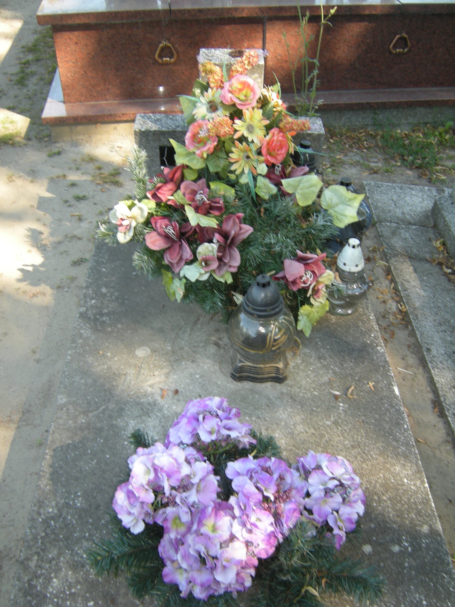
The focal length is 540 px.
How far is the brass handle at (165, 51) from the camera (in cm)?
260.7
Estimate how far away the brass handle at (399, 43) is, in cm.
272.4
